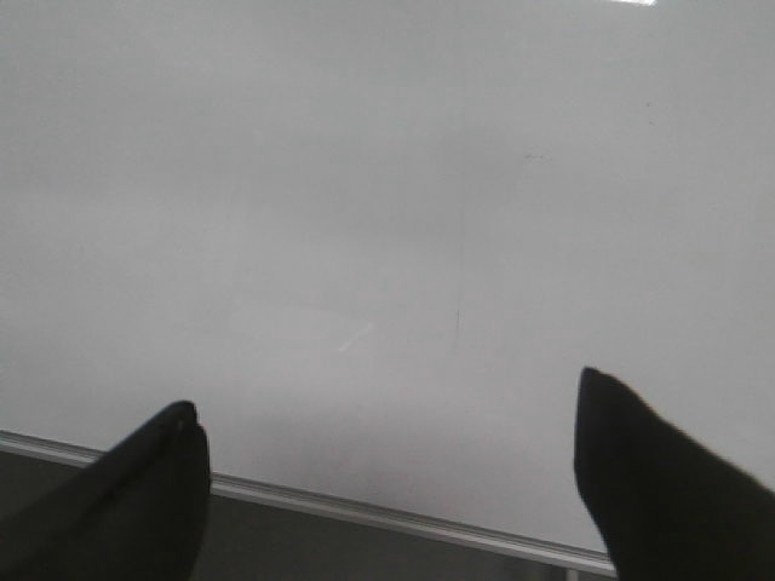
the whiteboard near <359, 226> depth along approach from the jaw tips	8.1 inches
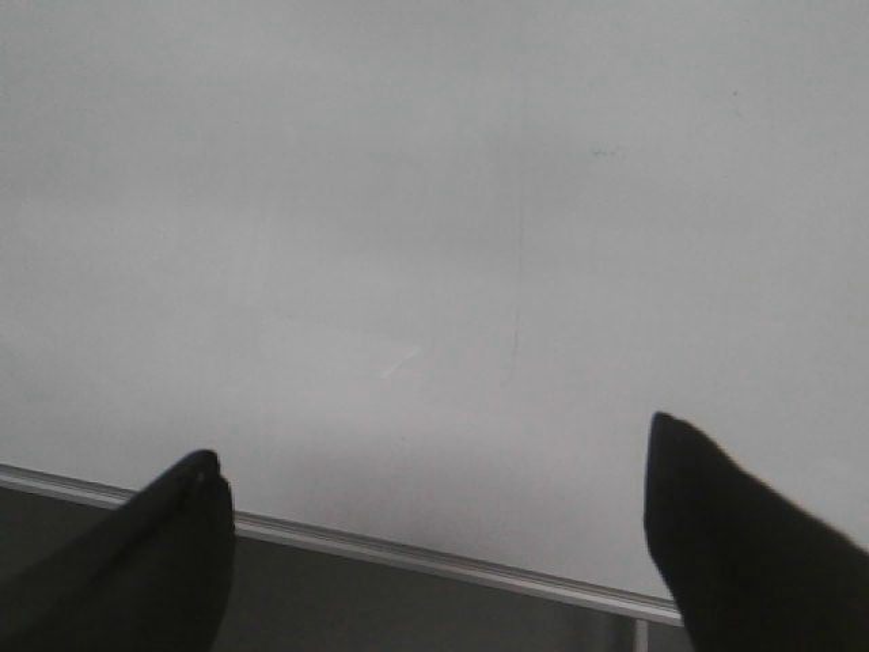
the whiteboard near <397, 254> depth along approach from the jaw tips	8.1 inches
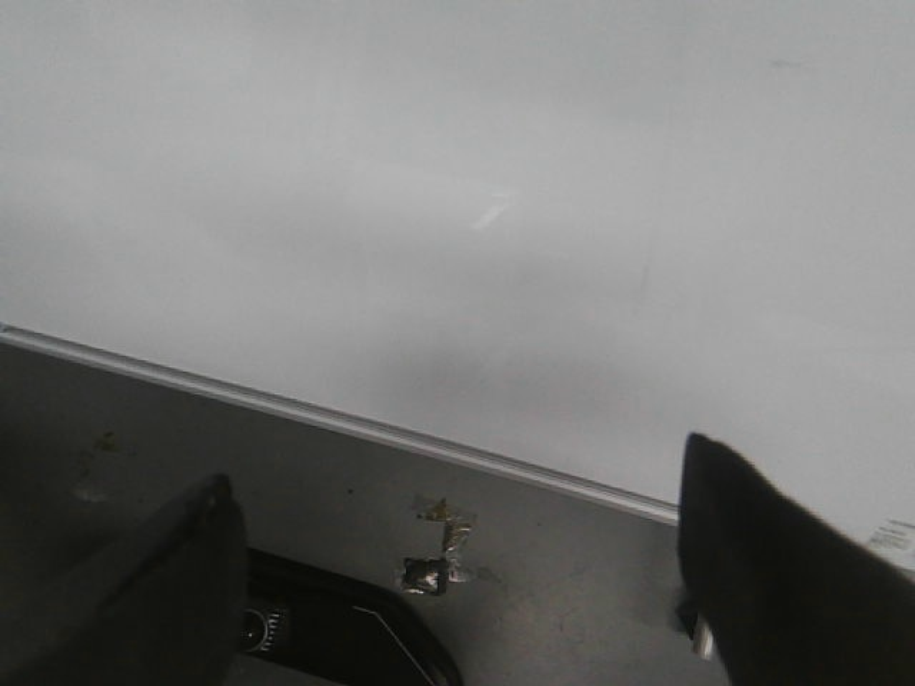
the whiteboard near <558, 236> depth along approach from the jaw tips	7.5 inches
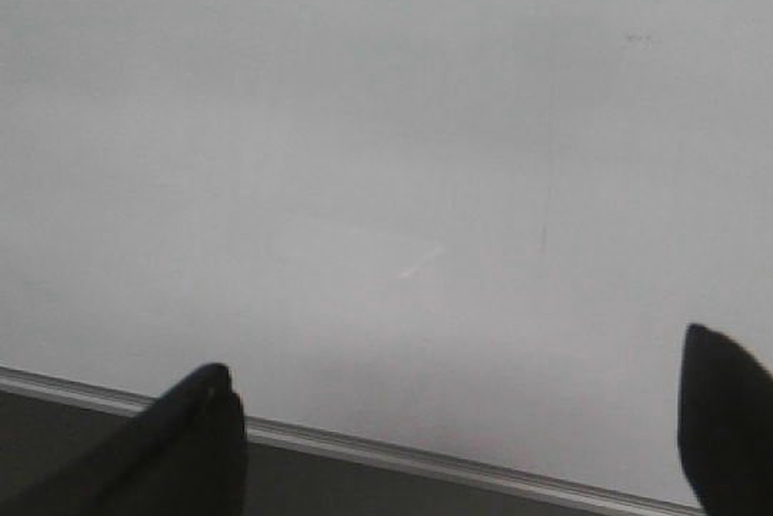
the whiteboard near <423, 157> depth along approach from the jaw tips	8.1 inches
